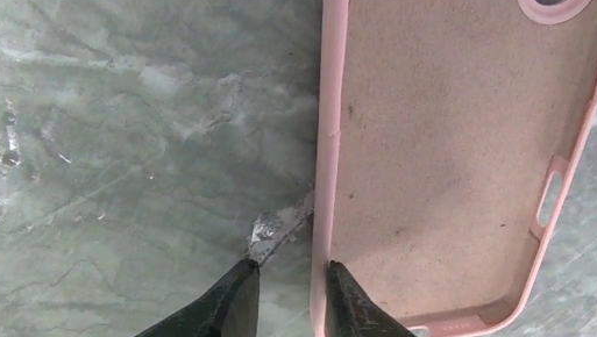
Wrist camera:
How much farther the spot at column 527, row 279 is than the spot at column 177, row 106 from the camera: 6 cm.
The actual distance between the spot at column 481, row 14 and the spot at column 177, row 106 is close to 8 cm.
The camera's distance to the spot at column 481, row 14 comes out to 13 cm.
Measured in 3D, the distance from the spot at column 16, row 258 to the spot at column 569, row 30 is 16 cm.
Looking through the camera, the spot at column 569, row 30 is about 14 cm away.
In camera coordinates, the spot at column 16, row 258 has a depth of 13 cm.
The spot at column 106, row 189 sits 13 cm from the camera.
